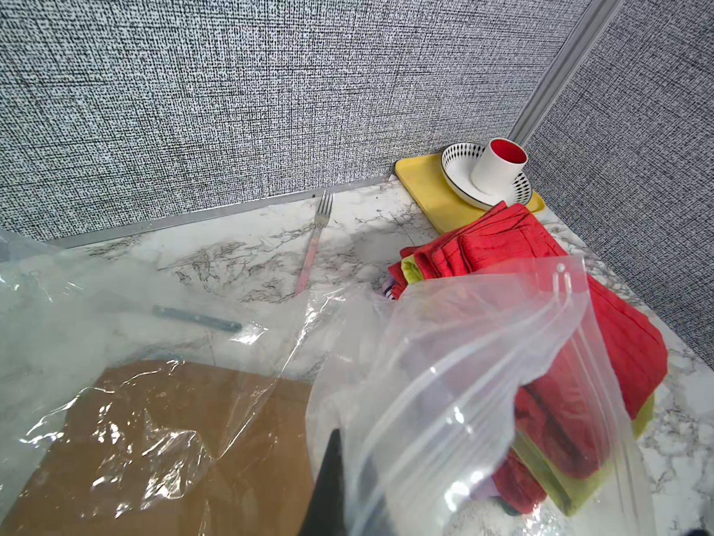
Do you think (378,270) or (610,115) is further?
(610,115)

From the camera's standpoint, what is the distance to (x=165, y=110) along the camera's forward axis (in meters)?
0.387

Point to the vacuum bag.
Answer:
(482, 371)

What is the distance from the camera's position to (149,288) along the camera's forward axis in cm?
38.7

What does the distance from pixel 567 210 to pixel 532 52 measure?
33.1 centimetres

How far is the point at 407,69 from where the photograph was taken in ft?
1.723

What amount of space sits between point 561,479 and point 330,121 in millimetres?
531

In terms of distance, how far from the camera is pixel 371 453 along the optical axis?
0.068m

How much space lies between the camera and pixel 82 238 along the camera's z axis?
40.5 cm

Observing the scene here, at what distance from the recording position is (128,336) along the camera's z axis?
13.73 inches

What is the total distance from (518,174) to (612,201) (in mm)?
214

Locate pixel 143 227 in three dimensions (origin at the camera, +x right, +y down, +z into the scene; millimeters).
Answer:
(-332, -58, 445)

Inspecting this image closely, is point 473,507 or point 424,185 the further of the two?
point 424,185

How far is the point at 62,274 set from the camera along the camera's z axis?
0.368m

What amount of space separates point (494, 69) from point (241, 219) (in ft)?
1.853

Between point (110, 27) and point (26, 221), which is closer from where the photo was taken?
point (110, 27)

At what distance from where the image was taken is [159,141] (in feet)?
1.339

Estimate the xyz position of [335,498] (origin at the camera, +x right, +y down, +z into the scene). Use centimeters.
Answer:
(-0.5, 4.8, 6.5)
